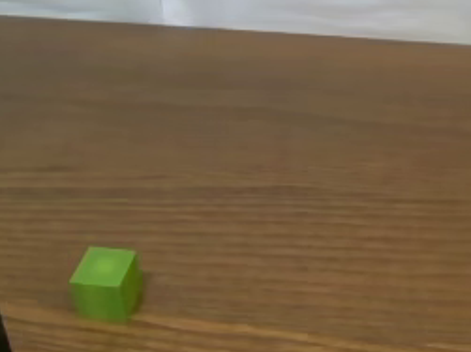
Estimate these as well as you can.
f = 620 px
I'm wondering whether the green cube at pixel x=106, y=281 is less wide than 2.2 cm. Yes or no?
no
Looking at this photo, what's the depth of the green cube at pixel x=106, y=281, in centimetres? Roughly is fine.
Maybe 31 cm.
